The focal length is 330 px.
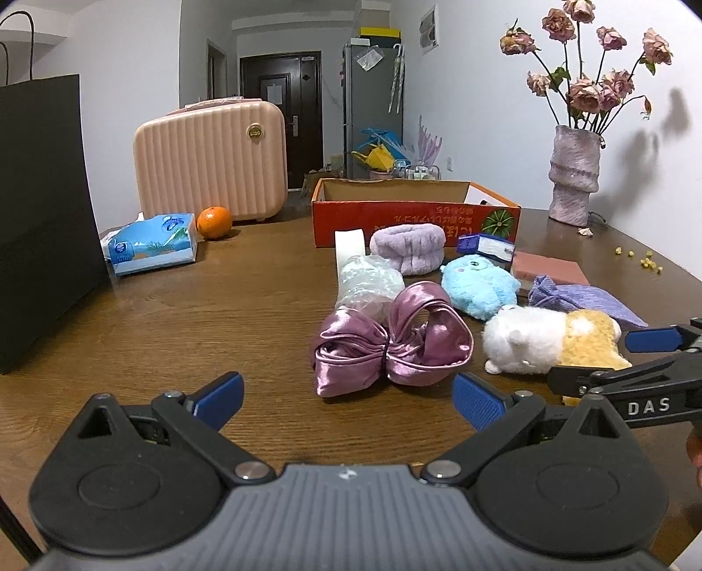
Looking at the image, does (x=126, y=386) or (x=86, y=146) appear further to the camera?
(x=86, y=146)

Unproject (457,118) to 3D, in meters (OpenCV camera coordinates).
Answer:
(0.645, -1.047, 1.688)

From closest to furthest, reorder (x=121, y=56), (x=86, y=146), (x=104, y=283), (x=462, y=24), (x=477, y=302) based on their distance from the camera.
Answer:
1. (x=477, y=302)
2. (x=104, y=283)
3. (x=462, y=24)
4. (x=121, y=56)
5. (x=86, y=146)

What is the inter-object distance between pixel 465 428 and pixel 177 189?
0.61 meters

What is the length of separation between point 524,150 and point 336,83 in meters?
3.90

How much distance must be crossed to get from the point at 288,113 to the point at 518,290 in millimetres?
4756

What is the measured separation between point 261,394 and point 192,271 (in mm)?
266

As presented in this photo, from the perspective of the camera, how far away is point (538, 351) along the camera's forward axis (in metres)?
0.21

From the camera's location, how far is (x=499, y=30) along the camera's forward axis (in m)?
1.02

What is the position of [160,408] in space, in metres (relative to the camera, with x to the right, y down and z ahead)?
(-0.055, 0.033, 0.080)

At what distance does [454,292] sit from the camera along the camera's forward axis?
306 millimetres

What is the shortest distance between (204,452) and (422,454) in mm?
154

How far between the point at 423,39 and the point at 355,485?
2.77 m

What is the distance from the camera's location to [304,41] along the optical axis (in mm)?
3613

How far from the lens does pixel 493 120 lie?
1.30 m

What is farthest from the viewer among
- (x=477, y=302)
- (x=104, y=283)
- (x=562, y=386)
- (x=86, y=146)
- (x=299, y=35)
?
(x=299, y=35)

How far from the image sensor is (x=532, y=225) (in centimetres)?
62.3

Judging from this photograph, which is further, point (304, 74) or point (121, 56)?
point (304, 74)

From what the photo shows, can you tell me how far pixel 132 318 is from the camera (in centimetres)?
31.4

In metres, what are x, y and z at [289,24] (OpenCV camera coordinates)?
(-0.846, -3.791, 3.413)

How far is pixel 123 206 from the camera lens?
2.42 m

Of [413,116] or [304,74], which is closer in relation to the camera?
[413,116]

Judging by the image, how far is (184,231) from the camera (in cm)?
42.2
